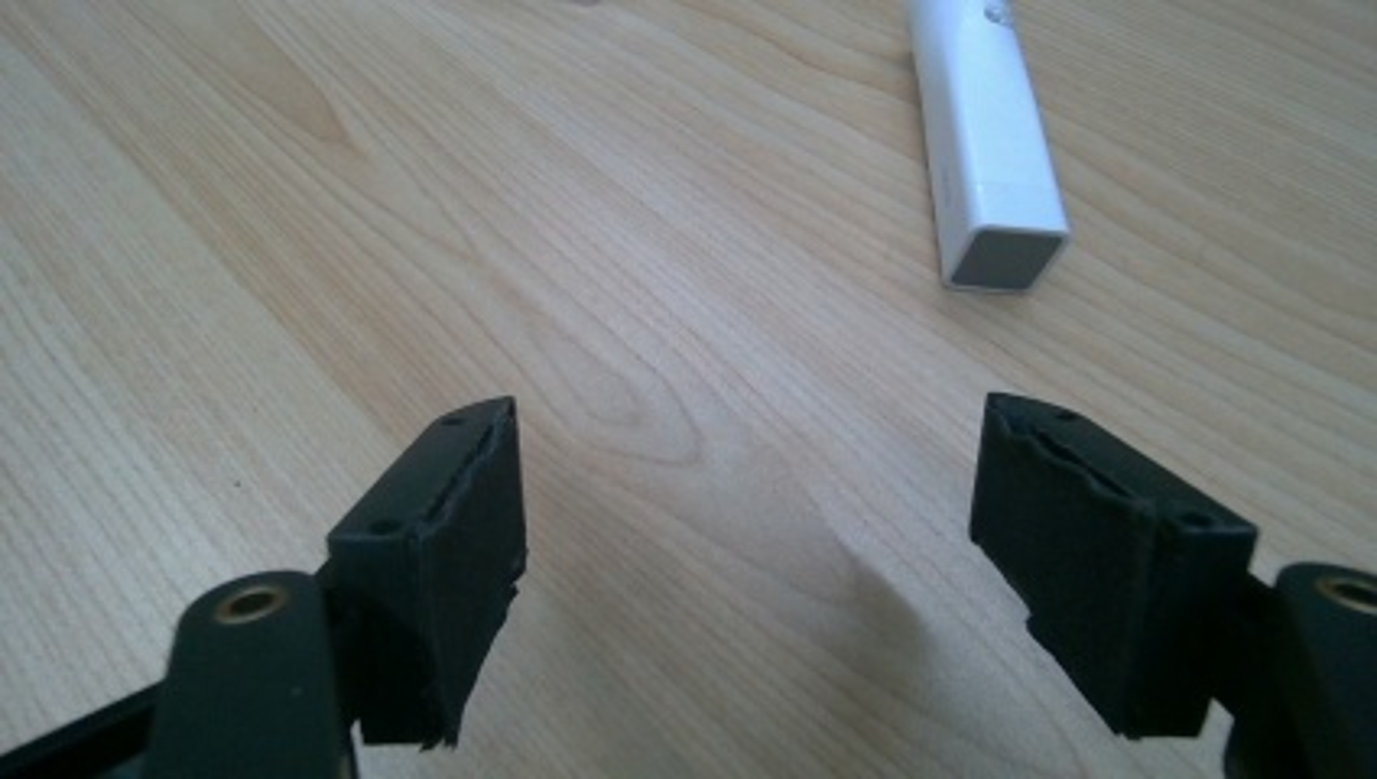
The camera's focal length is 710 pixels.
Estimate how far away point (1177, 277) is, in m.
0.16
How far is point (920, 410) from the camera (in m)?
0.14
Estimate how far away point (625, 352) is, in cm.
13.9
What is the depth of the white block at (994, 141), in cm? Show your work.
True size ≈ 2.4 cm
Opposite edges: (928, 150), (1044, 136)
Size in the image = √((1044 - 928)² + (150 - 136)²) = 117 px
Depth = focal length · true size / size in the image = 710 · 2.4 / 117 = 14.6 cm
